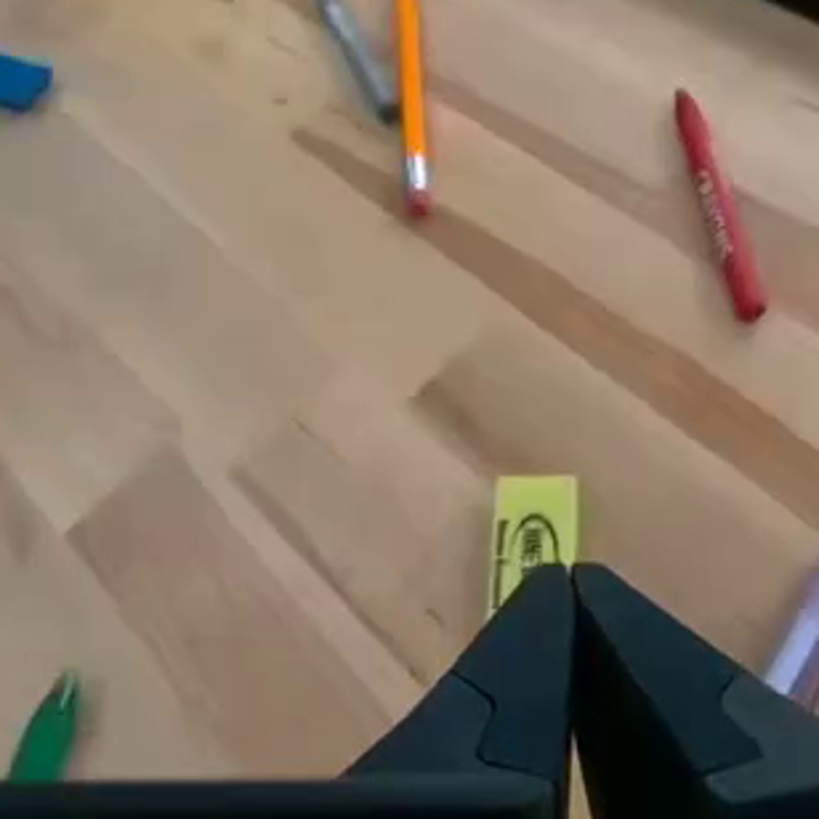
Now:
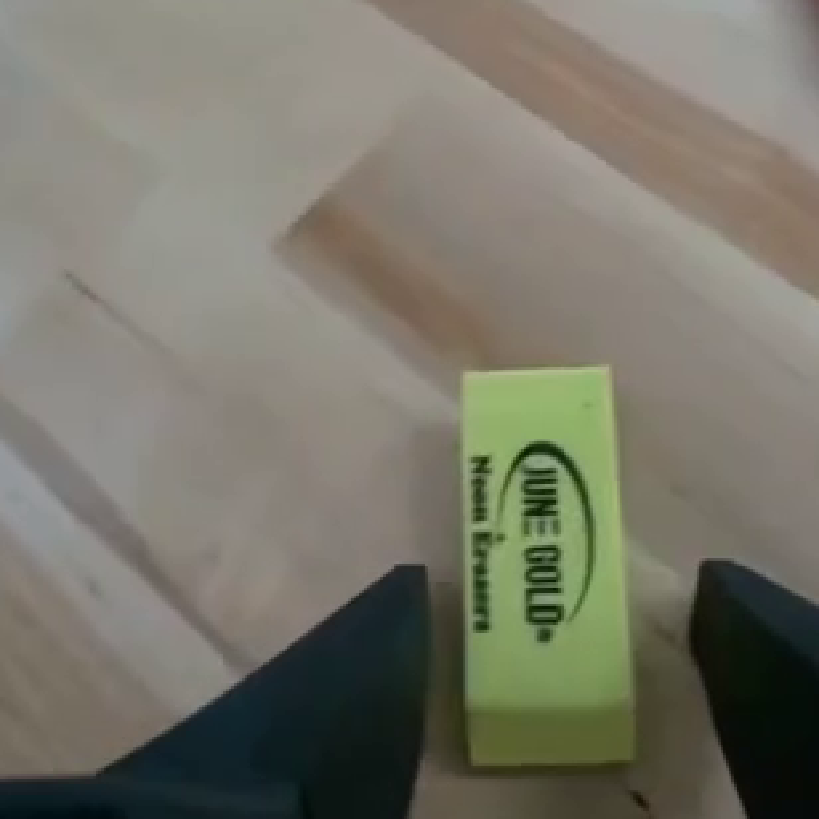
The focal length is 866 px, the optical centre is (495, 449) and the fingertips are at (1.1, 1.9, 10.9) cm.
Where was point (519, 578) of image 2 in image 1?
[517, 582]
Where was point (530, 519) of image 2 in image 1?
[525, 554]
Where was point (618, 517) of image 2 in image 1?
[573, 554]
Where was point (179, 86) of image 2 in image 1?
[358, 317]
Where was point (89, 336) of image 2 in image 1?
[302, 451]
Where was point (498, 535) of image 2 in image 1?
[508, 561]
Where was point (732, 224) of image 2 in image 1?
[658, 401]
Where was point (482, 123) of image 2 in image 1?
[523, 340]
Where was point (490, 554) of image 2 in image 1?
[503, 570]
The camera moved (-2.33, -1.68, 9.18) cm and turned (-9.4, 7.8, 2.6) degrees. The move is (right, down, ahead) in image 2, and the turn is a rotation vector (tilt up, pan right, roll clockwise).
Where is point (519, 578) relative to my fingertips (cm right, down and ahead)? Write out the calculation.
In image 1: (517, 582)
Lens distortion: small
Corrected for the turn = (517, 582) rotated by (9.4, -7.8, -2.6) degrees = (402, 441)
Shift in y = 441 − 578 = -137 px
Pixels from centre = 441 − 449 = -8 px
Depth = (focal length × move down − pixels from centre × move ahead) / shift = (866 × (-1.68) − (-8) × 9.18) / (-137) = (-1454.88 − (-73.44)) / (-137) = -1381.44 / (-137) = 10.1 cm
Right of the camera = (x − centre x) × depth / focal length = (519 − 495) × 10.1 / 866 = 0.3 cm
Down from the camera = (y − centre y) × depth / focal length = (578 − 449) × 10.1 / 866 = 1.5 cm
From the fingertips = (right, down, depth) − fingertips = (0.3, 1.5, 10.1) − (1.1, 1.9, 10.9) = (-0.8, -0.4, -0.8) cm
Is that point where the fingertips would close? yes
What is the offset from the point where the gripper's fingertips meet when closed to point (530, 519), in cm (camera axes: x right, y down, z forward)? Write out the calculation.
In image 1: (525, 554)
Lens distortion: small
Corrected for the turn = (525, 554) rotated by (9.4, -7.8, -2.6) degrees = (408, 413)
Shift in x = 408 − 530 = -122 px
Pixels from centre = 408 − 495 = -87 px
Depth = (focal length × move right − pixels from centre × move ahead) / shift = (866 × (-2.33) − (-87) × 9.18) / (-122) = (-2017.78 − (-798.66)) / (-122) = -1219.12 / (-122) = 10.0 cm
Right of the camera = (x − centre x) × depth / focal length = (530 − 495) × 10.0 / 866 = 0.4 cm
Down from the camera = (y − centre y) × depth / focal length = (519 − 449) × 10.0 / 866 = 0.8 cm
From the fingertips = (right, down, depth) − fingertips = (0.4, 0.8, 10.0) − (1.1, 1.9, 10.9) = (-0.7, -1.1, -0.9) cm
Is that point where the fingertips would close? maybe
